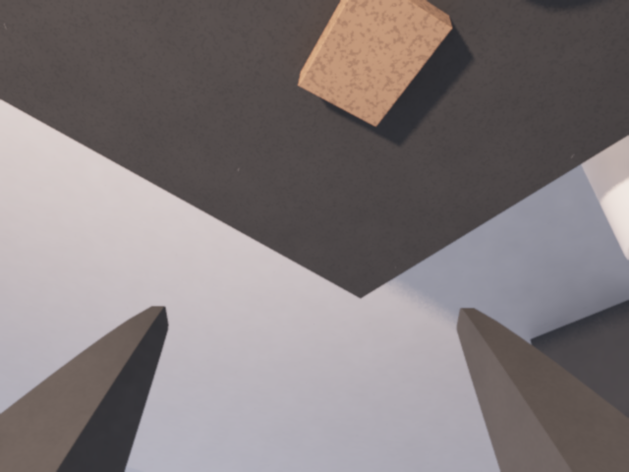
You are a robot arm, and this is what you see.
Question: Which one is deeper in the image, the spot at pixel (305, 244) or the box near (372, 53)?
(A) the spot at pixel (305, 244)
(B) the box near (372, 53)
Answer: A

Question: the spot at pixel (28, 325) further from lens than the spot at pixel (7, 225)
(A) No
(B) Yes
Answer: B

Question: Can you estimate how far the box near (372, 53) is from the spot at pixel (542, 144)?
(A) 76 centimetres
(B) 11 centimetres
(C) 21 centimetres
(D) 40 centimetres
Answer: C

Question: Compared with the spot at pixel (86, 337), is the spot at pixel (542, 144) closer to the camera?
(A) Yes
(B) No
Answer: A

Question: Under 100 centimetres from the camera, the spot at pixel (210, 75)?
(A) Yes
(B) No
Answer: A

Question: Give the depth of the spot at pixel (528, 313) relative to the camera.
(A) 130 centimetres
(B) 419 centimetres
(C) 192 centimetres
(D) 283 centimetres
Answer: C

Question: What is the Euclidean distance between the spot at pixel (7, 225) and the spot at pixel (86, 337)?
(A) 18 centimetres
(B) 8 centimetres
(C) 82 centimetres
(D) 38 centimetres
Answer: C

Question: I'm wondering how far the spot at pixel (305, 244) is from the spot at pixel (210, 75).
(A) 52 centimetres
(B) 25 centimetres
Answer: B

